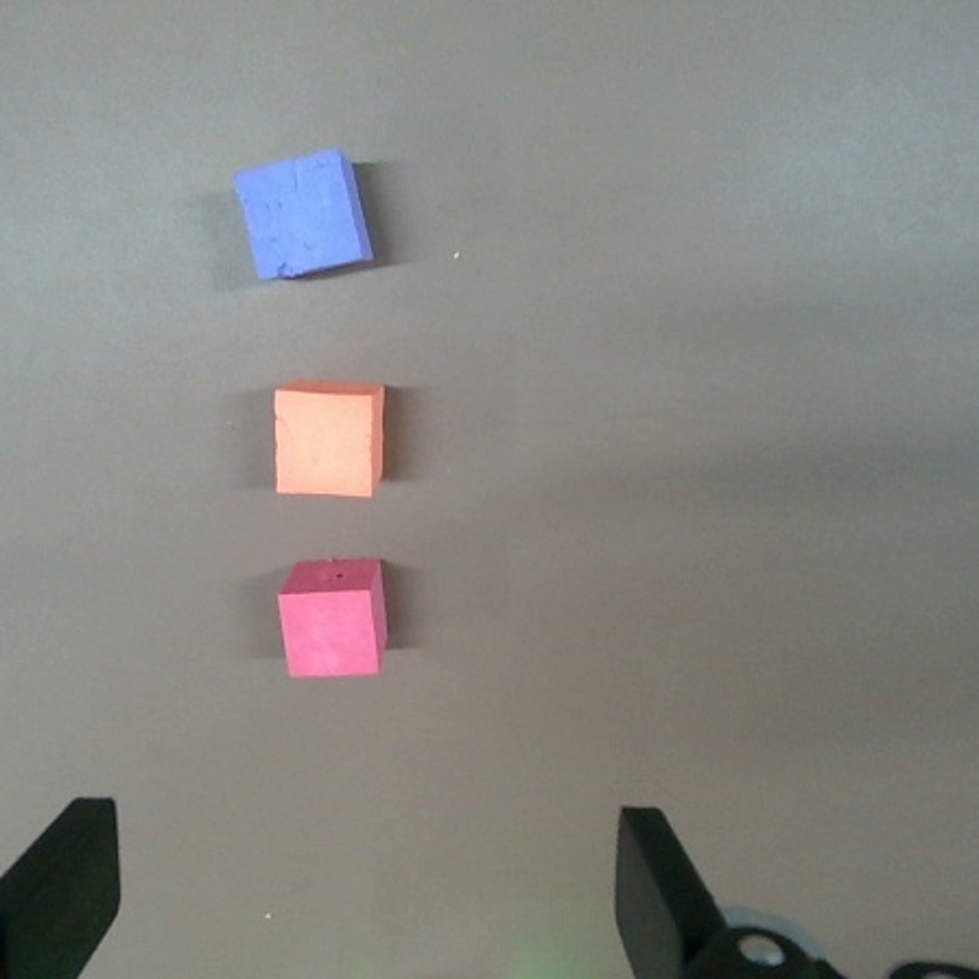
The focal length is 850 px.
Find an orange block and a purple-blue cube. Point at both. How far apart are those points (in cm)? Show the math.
Orange block: at (324, 420), depth: about 50.2 cm
Purple-blue cube: at (300, 202), depth: about 46.6 cm
Difference in the image plane: about 11.6 cm
Depth difference = 50.2 - 46.6 = 3.6 cm
Total distance = sqrt(difference in the image plane^2 + depth difference^2) = sqrt(11.6^2 + 3.6^2) = 12.1 cm
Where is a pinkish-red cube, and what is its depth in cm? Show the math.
Position in the image: (331, 599)
Edges: (329, 560), (336, 675)
Size in the image = sqrt((336 - 329)^2 + (675 - 560)^2) = 115 px
Actual size: about 7.9 cm
Depth = focal length * actual size / size in the image = 850 * 7.9 / 115 = 58.4 cm
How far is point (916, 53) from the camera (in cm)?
47.8
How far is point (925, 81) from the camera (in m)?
0.48
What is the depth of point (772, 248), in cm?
51.3
